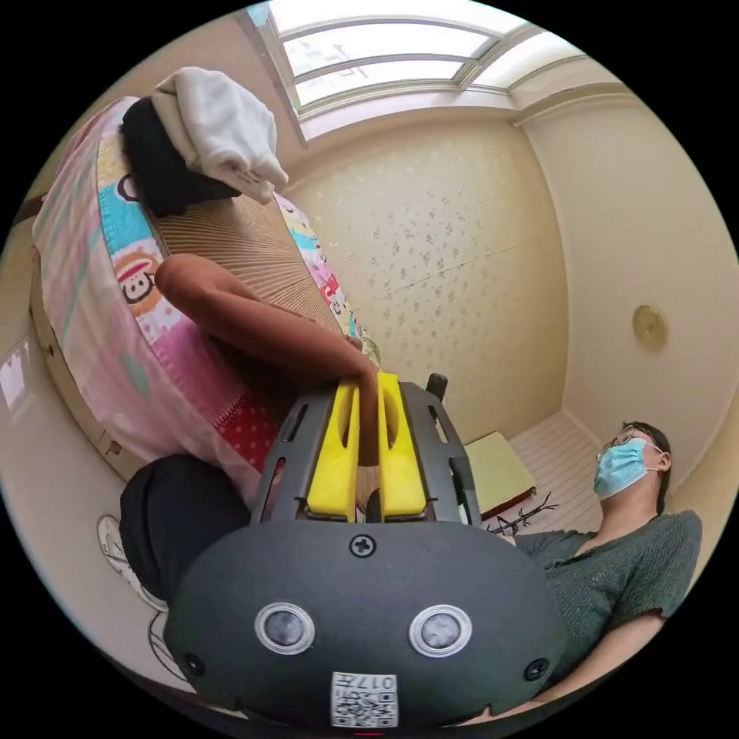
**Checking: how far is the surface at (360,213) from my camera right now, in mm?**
around 1487 mm

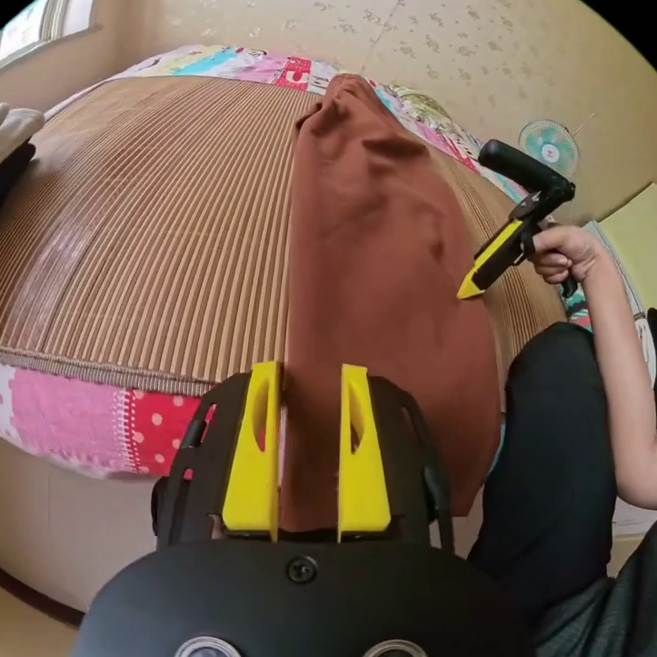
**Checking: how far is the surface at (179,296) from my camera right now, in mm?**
around 190 mm

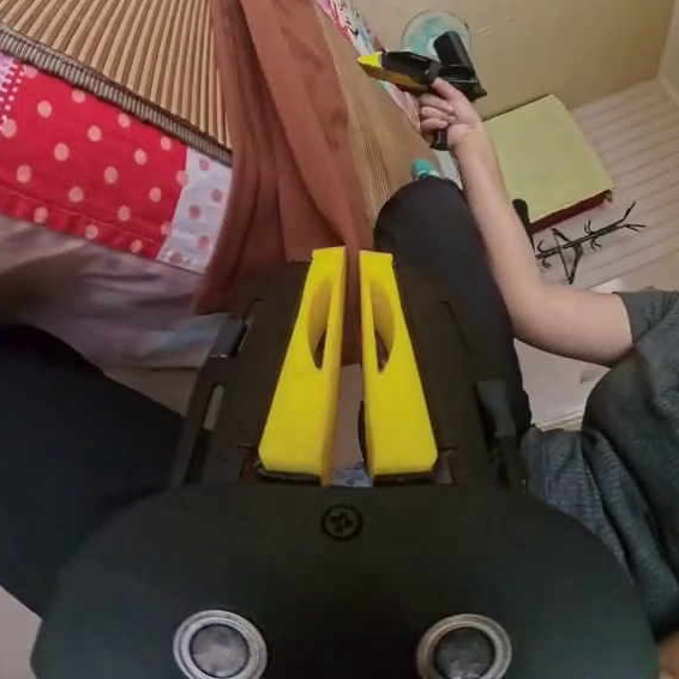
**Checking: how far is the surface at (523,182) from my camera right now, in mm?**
around 2147 mm

